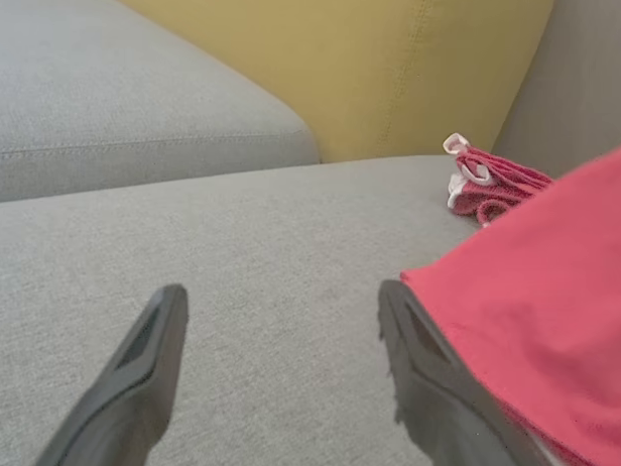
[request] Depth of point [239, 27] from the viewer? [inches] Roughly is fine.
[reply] Around 36 inches
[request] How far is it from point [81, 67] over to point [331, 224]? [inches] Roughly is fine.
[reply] Around 18 inches
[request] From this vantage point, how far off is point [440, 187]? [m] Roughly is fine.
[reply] Around 0.50 meters
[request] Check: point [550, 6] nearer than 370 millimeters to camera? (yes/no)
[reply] No
